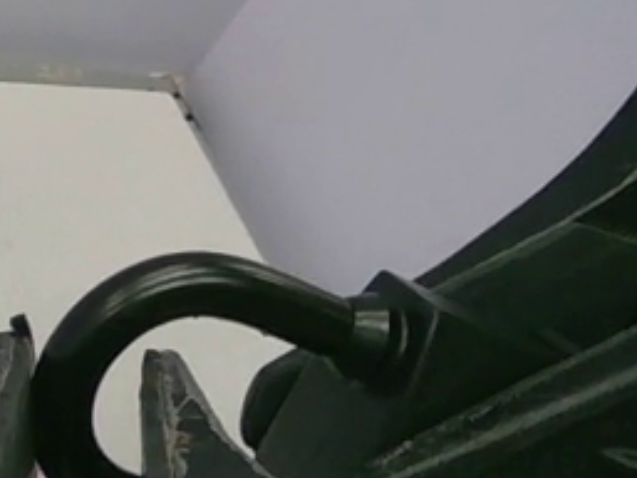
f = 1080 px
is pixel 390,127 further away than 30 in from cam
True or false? True
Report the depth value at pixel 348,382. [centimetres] ~15.1 cm
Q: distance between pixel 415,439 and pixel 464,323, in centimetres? ~1.8 cm
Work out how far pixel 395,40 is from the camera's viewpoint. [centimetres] ~94.1 cm
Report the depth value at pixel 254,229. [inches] ~41.4 in
